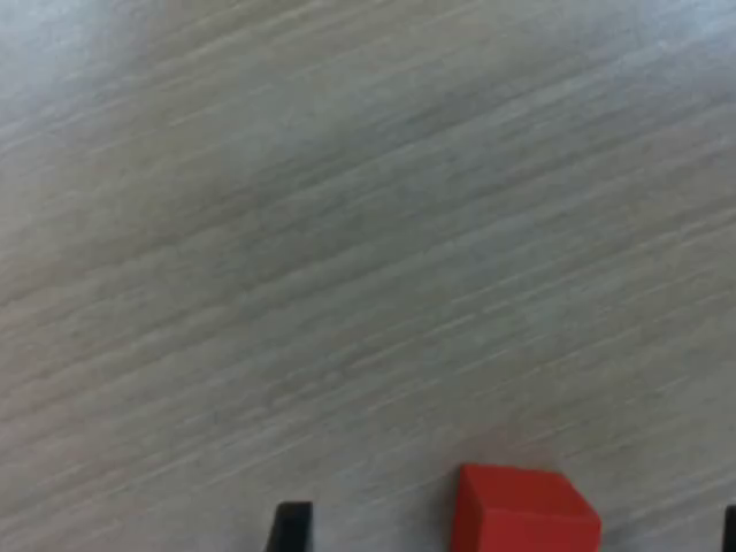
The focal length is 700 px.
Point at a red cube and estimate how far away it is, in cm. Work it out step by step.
Pixel: (512, 508)
Edge pixels: (455, 508), (591, 508)
Size in pixels = 591 - 455 = 136 px
Actual size ~ 3.1 cm
Distance = focal length * actual size / size in pixels = 700 * 3.1 / 136 = 16.0 cm
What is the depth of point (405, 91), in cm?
15.9
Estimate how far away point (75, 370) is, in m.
0.163
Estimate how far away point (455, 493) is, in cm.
17.1
